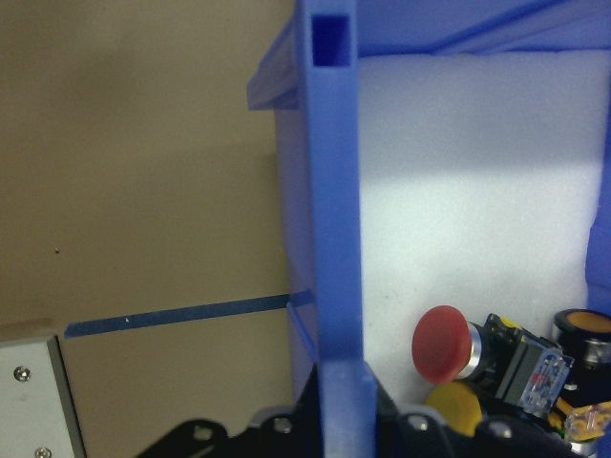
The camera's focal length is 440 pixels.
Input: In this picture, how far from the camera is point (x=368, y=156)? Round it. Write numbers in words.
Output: twenty-two centimetres
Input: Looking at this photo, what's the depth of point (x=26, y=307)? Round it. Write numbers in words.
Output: thirty centimetres
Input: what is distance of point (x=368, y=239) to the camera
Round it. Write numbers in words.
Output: twenty-three centimetres
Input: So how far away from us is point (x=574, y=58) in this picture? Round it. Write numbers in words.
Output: twenty-four centimetres
